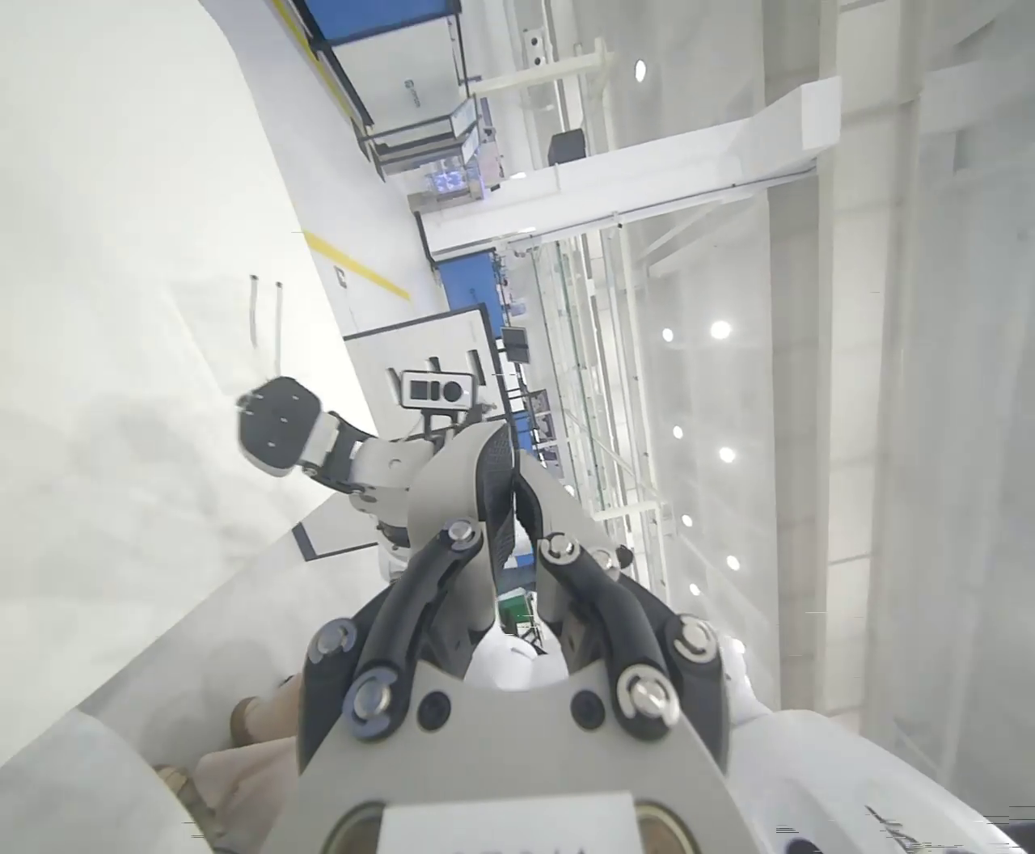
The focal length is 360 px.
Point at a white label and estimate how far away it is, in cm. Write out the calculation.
Position in the image: (584, 822)
Edges: (382, 823), (635, 823)
Size in the image = 635 - 382 = 253 px
Actual size ≈ 3.3 cm
Distance from the camera = focal length * actual size / size in the image = 360 * 3.3 / 253 = 4.7 cm
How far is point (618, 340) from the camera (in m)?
4.173
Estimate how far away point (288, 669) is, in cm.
99.1
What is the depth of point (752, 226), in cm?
292.1
